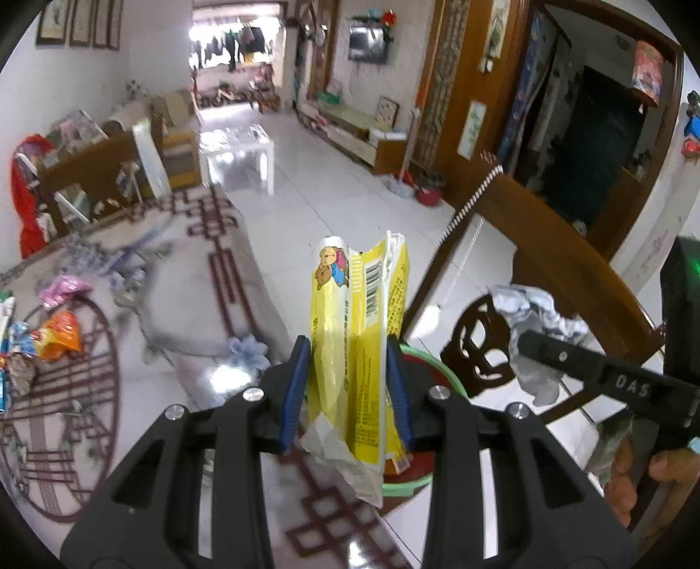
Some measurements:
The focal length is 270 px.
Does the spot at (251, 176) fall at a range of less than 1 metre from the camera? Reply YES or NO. NO
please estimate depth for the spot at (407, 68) 2.0 metres
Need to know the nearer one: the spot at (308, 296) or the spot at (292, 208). the spot at (308, 296)
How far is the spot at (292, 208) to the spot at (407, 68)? 1.8 metres
